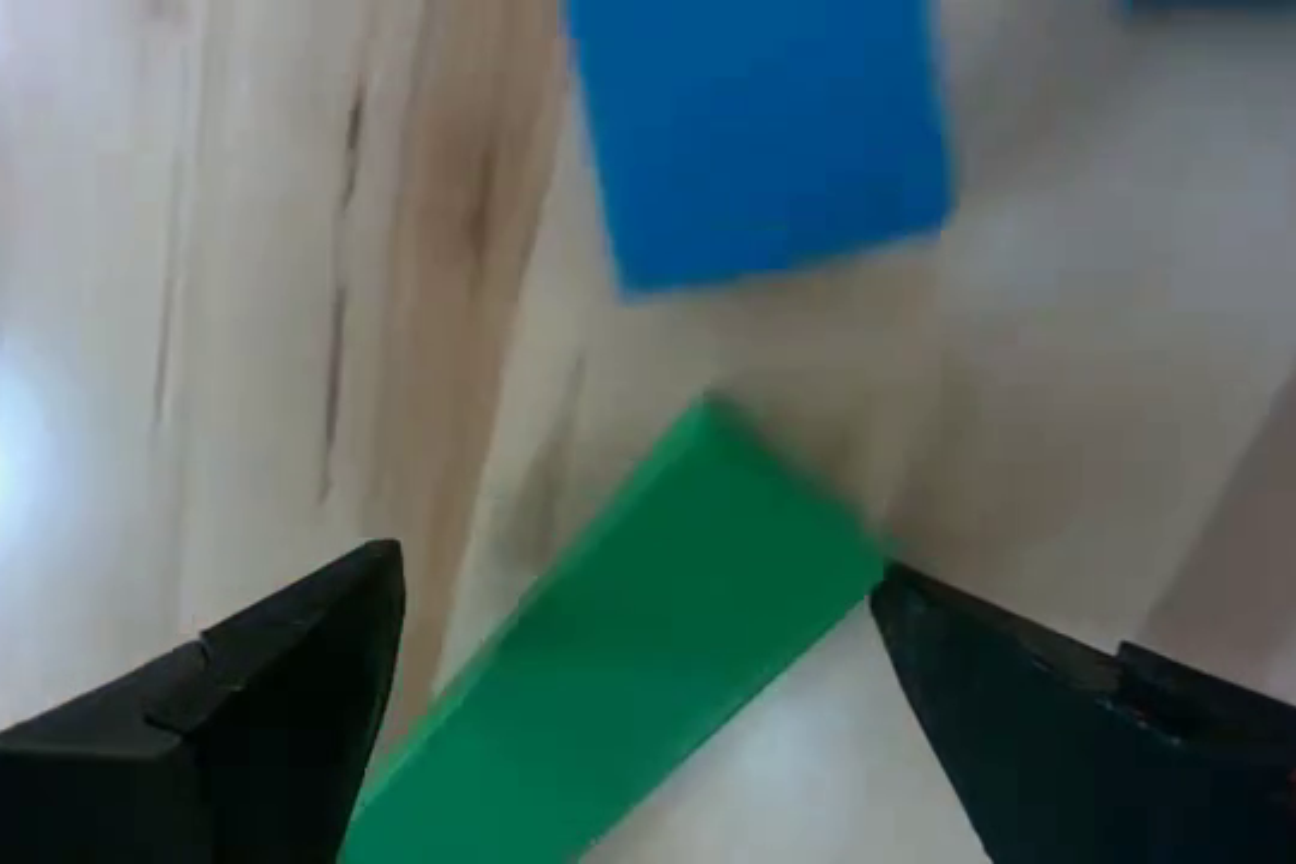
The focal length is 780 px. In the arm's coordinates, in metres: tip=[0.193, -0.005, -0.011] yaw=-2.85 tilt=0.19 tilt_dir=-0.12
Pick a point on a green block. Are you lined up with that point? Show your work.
Green block: at (726, 562)
Going straight down, the gripper lands at: (635, 575)
Gap right in the picture ≈ 0.012 m
Gap up in the picture ≈ 0.006 m
Picture right, in the arm's axes = (cos(yaw), sin(yaw)) = (cos(-2.85), sin(-2.85)) = (-0.958, -0.287)
Picture up, in the arm's axes = (-sin(yaw), cos(yaw)) = (0.287, -0.958)
Move = gap right × picture right + gap up × picture up = 0.012 × (-0.958, -0.287) + 0.006 × (0.287, -0.958) = (-0.010, -0.009) m
Goal = tip + move = (0.193, -0.005) + (-0.010, -0.009) = (0.183, -0.014) m
Length of the move = √((-0.010)² + (-0.009)²) = 0.013 m
Lined up (within 0.02 m)? 0.013 < 0.02, so yes
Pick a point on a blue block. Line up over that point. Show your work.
Blue block: at (766, 133)
Going straight down, the gripper lands at: (635, 575)
Gap right in the picture ≈ 0.012 m
Gap up in the picture ≈ 0.055 m
Picture right, in the arm's axes = (cos(yaw), sin(yaw)) = (cos(-2.85), sin(-2.85)) = (-0.958, -0.287)
Picture up, in the arm's axes = (-sin(yaw), cos(yaw)) = (0.287, -0.958)
Move = gap right × picture right + gap up × picture up = 0.012 × (-0.958, -0.287) + 0.055 × (0.287, -0.958) = (0.004, -0.056) m
Goal = tip + move = (0.193, -0.005) + (0.004, -0.056) = (0.197, -0.061) m
Length of the move = √(0.004² + (-0.056)²) = 0.056 m
Already lined up (within 0.02 m)? 0.056 ≥ 0.02, so no
